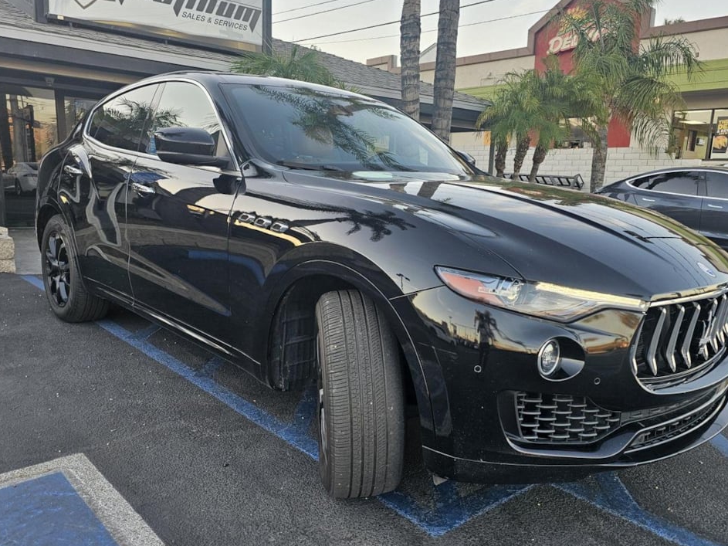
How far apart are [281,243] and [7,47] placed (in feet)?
31.0

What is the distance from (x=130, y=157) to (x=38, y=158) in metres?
10.3

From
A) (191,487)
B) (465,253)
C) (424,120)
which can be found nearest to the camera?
(465,253)

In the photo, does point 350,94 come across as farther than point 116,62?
No

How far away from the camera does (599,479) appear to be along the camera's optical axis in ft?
8.75

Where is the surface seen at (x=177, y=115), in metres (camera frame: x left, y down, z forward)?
(1.02, -0.86, 3.48)

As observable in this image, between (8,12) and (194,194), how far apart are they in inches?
415

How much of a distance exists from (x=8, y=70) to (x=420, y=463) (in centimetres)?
1231

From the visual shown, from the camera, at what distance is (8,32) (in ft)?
31.8

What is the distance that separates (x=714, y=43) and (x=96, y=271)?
2061 cm

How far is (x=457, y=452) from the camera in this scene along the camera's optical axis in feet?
6.56

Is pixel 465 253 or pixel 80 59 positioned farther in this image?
pixel 80 59

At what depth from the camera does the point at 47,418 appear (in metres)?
3.09

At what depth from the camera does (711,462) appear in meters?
2.81

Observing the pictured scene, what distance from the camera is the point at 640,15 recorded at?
15.9 m

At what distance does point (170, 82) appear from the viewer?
12.0 ft

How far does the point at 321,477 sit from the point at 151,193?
1.80m

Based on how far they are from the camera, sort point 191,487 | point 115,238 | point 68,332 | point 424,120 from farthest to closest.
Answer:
point 424,120 → point 68,332 → point 115,238 → point 191,487

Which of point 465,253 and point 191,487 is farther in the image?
point 191,487

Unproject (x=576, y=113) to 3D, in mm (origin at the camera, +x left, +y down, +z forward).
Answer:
(-4950, -3699, 14701)

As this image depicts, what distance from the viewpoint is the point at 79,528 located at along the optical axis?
2.17 m

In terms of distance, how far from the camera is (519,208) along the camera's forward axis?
92.9 inches

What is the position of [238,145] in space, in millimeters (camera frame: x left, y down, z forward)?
(577, -588, 2936)
